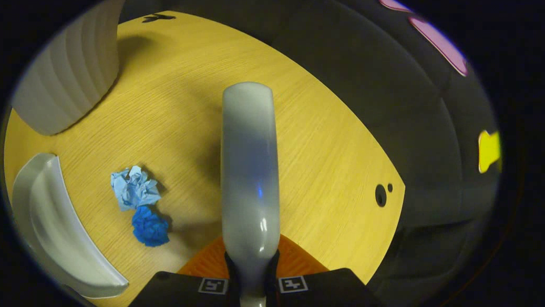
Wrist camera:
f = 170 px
From the viewpoint of this photo, pixel [286, 142] is twenty-two centimetres away.
Pixel [249, 80] appears at a camera distance of twenty-four centimetres.
Along the camera's viewing axis, pixel [217, 188] is sixteen centimetres out.
The depth of pixel [151, 170] is thirteen centimetres.
Measured in 3D, the distance from pixel [289, 70] to pixel [249, 80] is eleven centimetres.
From where the picture was taken, pixel [381, 124] is about thirty-six centimetres away.
The range from the camera to pixel [289, 70] is thirty centimetres.
The range from the camera to pixel [223, 41] is twenty-six centimetres.
